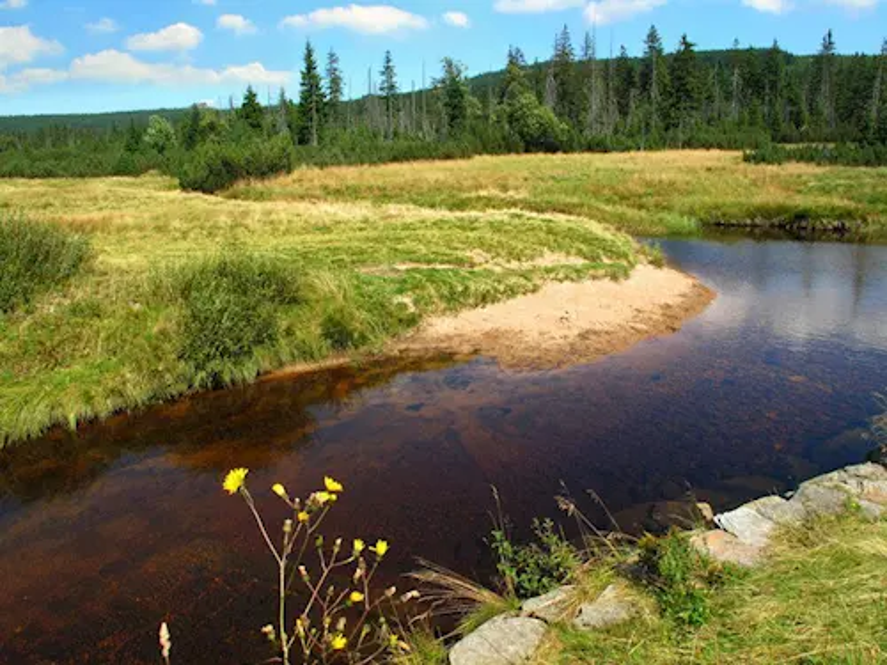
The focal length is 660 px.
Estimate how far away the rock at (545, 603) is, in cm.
475.4
